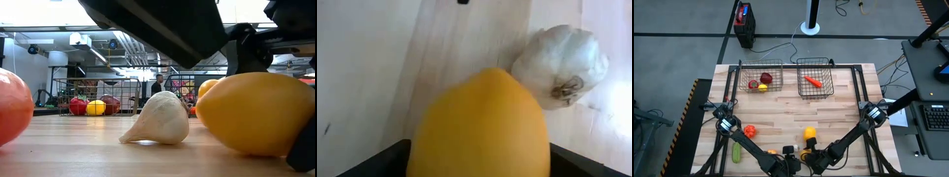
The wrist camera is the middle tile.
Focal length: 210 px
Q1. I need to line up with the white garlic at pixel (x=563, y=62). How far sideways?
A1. right 1.5in

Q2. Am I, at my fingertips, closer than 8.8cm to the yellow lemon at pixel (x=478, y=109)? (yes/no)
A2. yes

